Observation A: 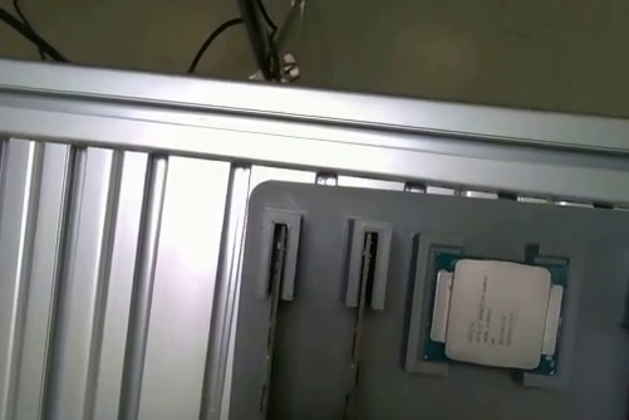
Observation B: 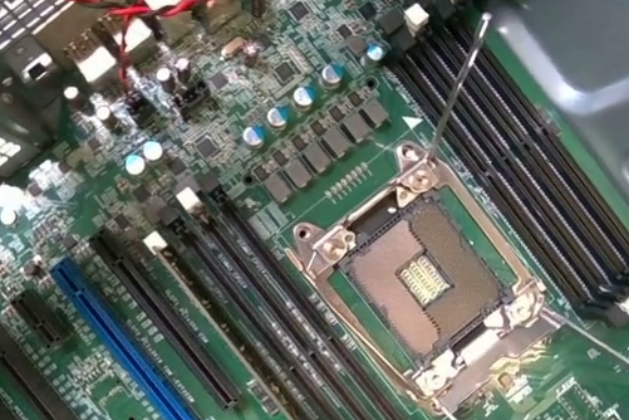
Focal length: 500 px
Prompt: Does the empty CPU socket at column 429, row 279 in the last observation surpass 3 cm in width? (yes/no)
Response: Yes

